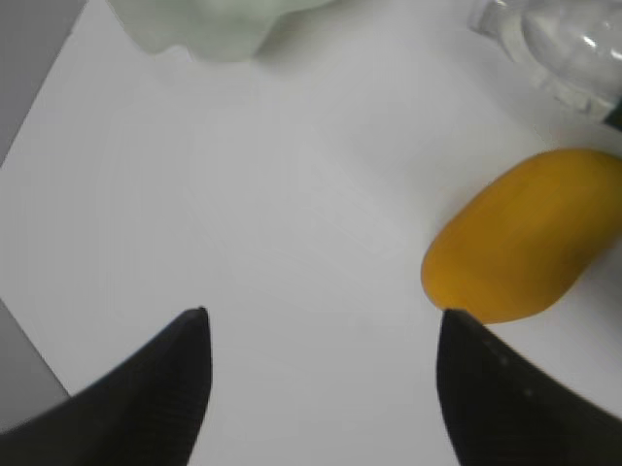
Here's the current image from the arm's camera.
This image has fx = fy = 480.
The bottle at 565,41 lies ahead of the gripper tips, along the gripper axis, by 17.4 centimeters.
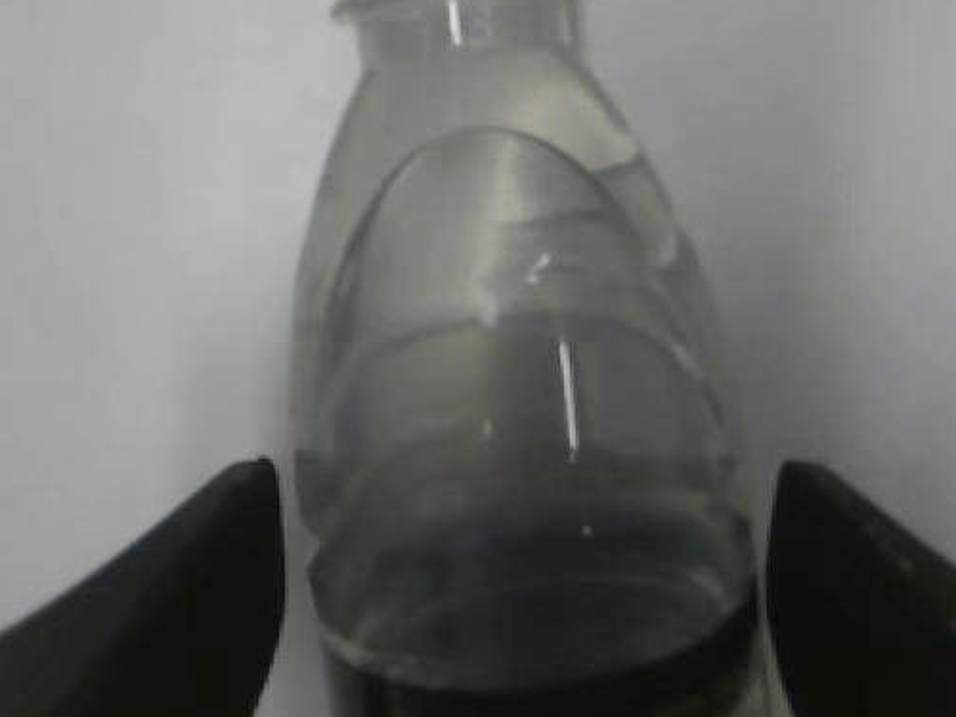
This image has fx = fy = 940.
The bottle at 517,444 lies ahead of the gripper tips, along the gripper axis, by 2.3 centimeters.
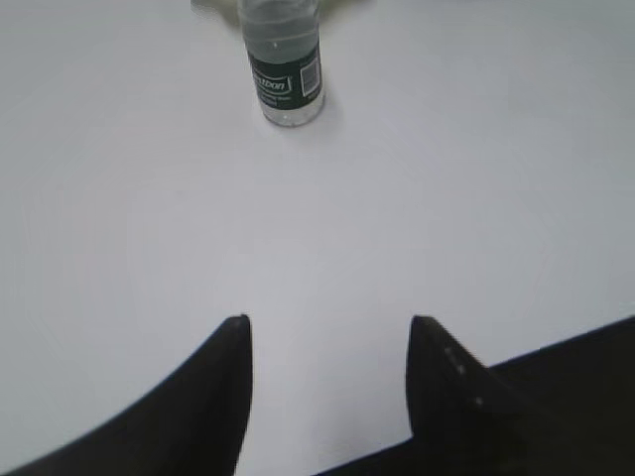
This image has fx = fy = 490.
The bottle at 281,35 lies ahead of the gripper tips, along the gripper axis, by 27.4 centimeters.
